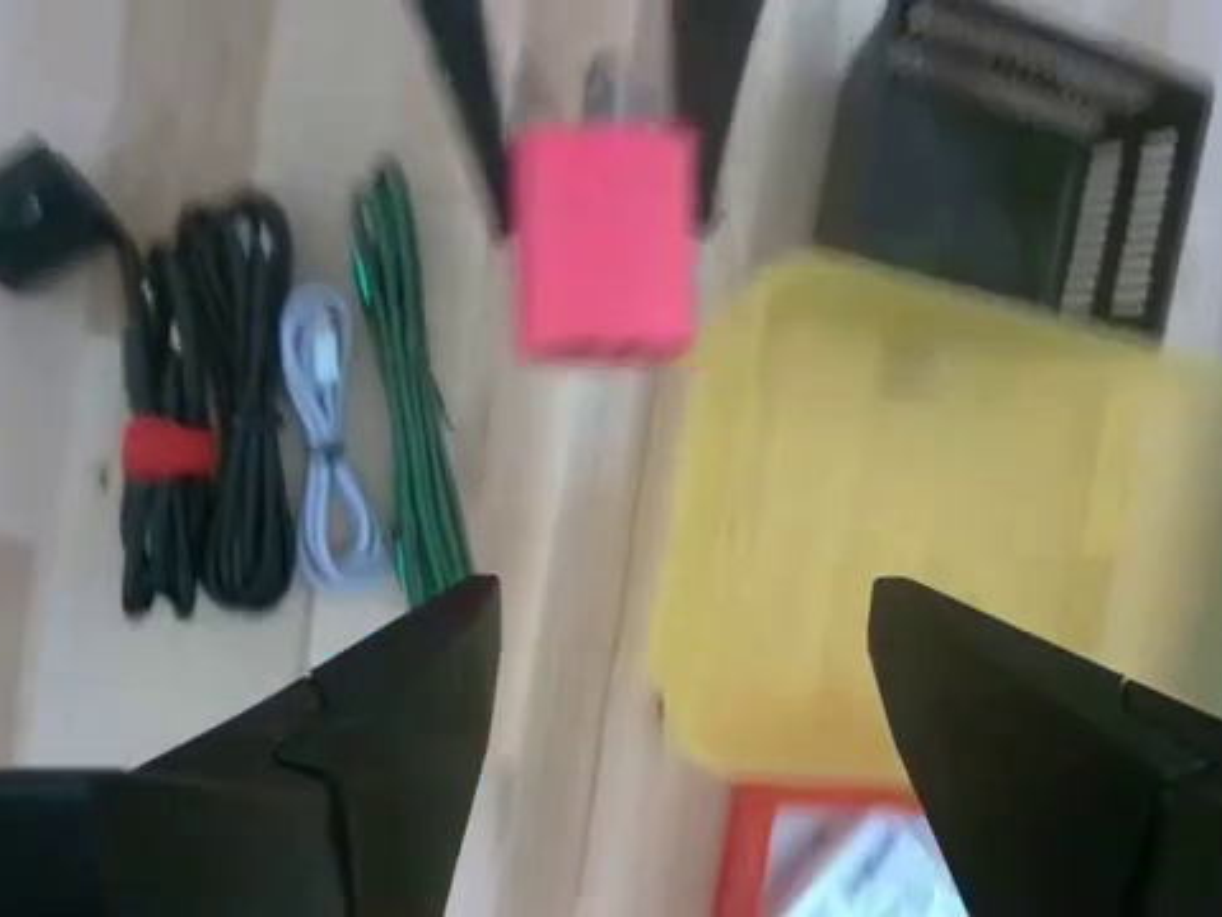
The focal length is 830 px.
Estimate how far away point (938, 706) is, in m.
0.089
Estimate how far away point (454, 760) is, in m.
0.085
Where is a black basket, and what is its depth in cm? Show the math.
Position in the image: (1019, 138)
Endpoints: (840, 105), (1186, 201)
Apparent span = √((1186 - 840)² + (201 - 105)²) = 359 px
Real span ≈ 15.4 cm
Distance = focal length · real span / apparent span = 830 · 15.4 / 359 = 35.6 cm
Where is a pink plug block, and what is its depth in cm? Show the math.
Position in the image: (604, 202)
Endpoints: (604, 123), (604, 360)
Apparent span = 360 - 123 = 237 px
Real span ≈ 4.3 cm
Distance = focal length · real span / apparent span = 830 · 4.3 / 237 = 15.1 cm
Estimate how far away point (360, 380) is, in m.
0.313
